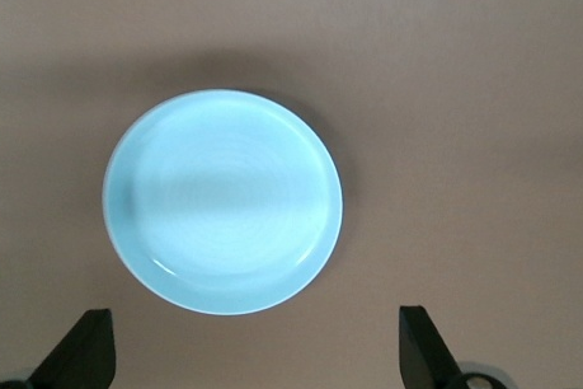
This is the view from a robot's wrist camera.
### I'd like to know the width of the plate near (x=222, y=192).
188 mm.

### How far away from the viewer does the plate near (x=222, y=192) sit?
394 mm.

